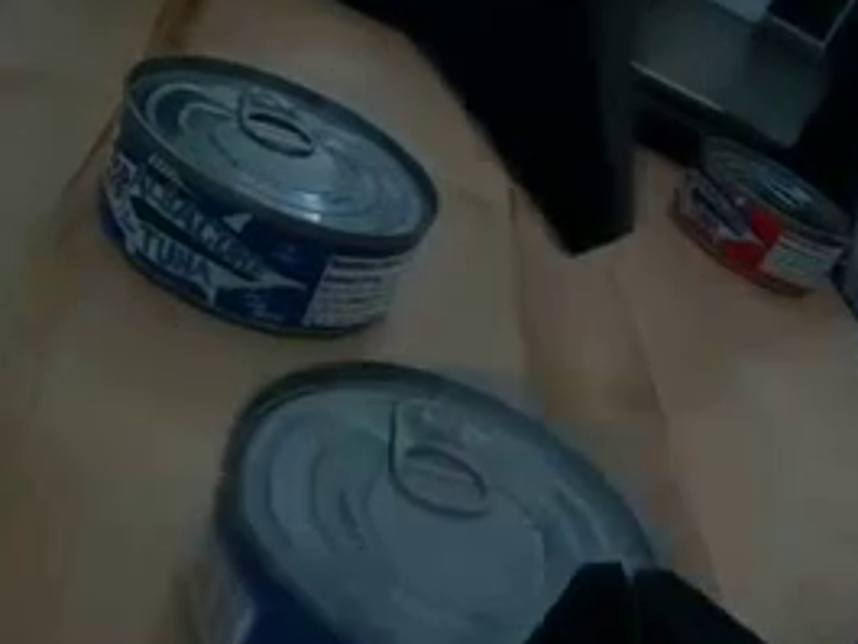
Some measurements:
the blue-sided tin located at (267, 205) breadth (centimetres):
7.5
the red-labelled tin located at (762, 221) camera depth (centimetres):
46.6
